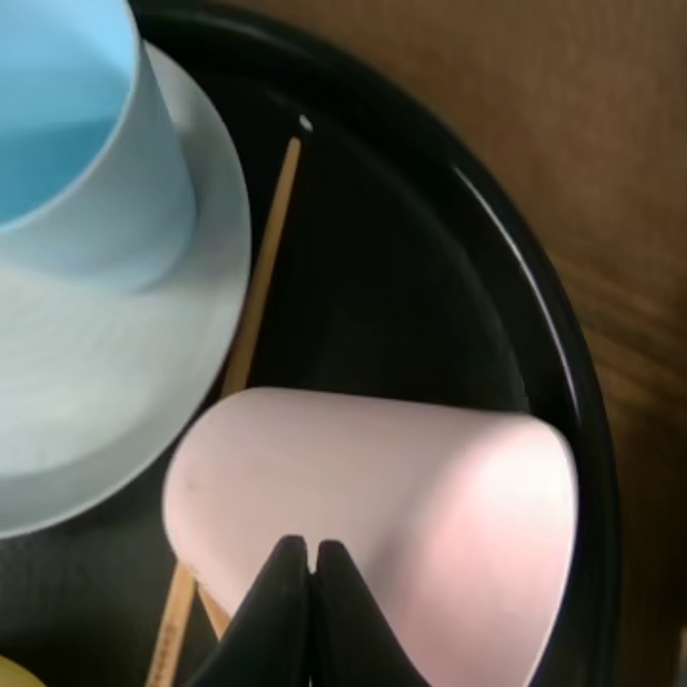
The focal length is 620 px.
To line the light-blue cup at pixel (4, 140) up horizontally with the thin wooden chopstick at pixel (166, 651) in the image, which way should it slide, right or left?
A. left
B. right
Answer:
B
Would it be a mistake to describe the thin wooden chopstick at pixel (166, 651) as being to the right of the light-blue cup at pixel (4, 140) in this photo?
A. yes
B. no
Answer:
B
